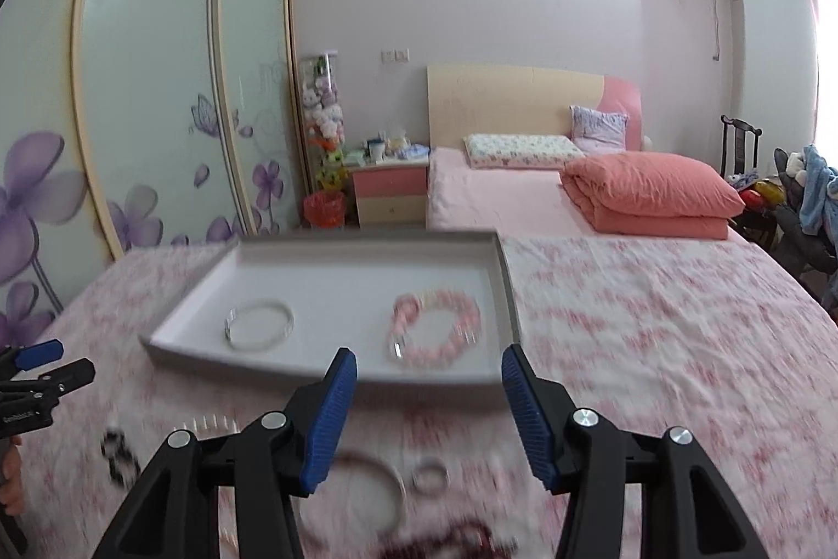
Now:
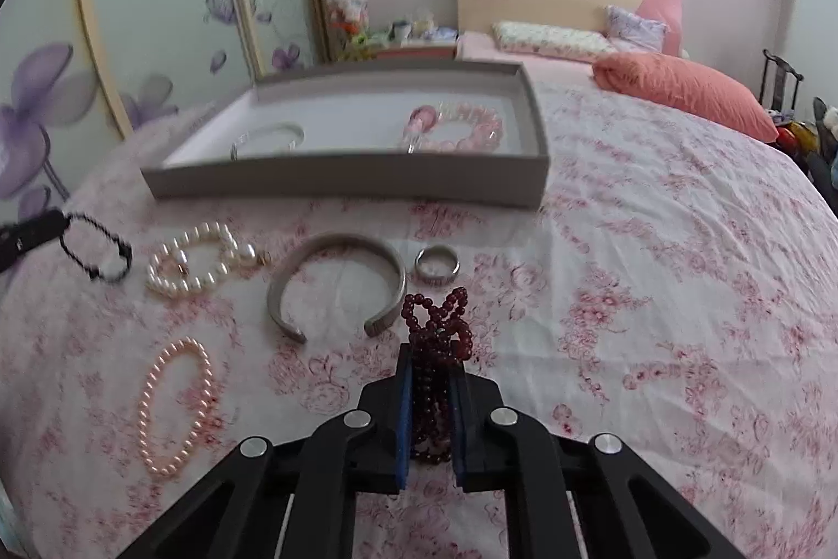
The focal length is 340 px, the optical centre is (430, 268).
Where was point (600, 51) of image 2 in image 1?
[567, 156]
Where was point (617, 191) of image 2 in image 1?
[588, 371]
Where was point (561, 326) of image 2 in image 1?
[537, 520]
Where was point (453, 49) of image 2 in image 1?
[426, 167]
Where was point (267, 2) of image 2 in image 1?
[249, 115]
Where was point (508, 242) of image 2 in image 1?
[489, 447]
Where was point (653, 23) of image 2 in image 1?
[615, 116]
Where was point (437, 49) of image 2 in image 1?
[411, 168]
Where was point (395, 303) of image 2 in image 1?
[399, 515]
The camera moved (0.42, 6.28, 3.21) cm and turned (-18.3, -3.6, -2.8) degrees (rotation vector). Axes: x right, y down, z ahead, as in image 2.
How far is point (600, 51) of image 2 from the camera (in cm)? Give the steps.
In image 1: (567, 156)
Lens distortion: too large to triangulate
Depth by eye ≈ 130.8 cm
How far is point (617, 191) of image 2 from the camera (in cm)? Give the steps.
In image 1: (588, 371)
Lens distortion: too large to triangulate
Depth by eye ≈ 20.3 cm
